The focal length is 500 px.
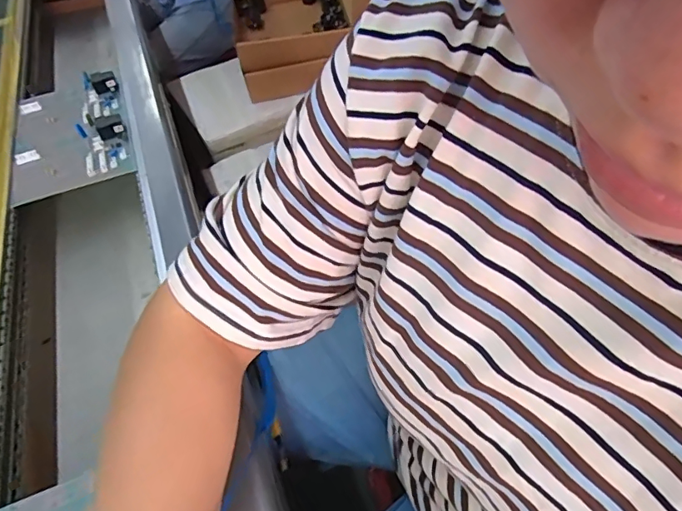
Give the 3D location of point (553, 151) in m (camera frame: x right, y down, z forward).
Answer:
(0.087, -0.043, 0.201)

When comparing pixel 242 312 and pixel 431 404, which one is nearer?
pixel 431 404

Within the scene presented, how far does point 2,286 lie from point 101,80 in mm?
350

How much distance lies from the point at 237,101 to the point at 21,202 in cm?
74.5

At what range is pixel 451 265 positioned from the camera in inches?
9.32

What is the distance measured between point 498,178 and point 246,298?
163 millimetres

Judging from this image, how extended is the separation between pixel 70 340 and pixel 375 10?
0.506 m

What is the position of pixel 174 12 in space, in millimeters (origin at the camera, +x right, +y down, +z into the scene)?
(-443, -648, 1327)

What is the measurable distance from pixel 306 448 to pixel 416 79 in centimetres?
45.9

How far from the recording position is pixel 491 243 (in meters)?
0.222

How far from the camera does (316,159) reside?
10.54 inches

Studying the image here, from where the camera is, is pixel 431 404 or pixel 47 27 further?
pixel 47 27

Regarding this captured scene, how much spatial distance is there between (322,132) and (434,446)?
18.2cm

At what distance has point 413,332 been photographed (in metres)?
0.259

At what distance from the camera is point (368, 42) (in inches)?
9.18

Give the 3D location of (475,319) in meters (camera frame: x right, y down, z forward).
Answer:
(0.063, 0.030, 0.233)

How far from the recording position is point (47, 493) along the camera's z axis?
0.375m

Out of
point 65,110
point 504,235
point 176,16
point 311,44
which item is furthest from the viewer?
point 176,16

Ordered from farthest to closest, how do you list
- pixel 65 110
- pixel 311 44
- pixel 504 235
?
pixel 311 44 > pixel 65 110 > pixel 504 235

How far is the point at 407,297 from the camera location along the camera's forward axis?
10.18 inches

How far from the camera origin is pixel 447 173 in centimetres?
22.8

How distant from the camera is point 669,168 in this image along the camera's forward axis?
3.27 inches

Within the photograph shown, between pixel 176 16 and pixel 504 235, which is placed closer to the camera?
pixel 504 235
